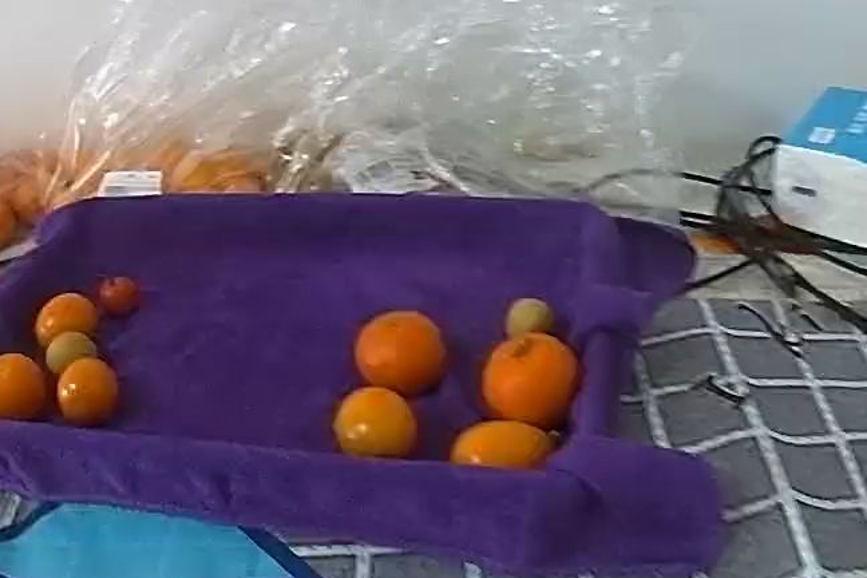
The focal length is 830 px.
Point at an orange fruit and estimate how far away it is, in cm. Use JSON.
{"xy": [529, 377], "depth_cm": 34.3}
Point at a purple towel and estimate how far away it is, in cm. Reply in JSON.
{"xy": [232, 353], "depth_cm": 40.5}
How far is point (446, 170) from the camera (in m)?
0.49
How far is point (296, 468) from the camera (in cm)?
30.6
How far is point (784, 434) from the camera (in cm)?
35.6
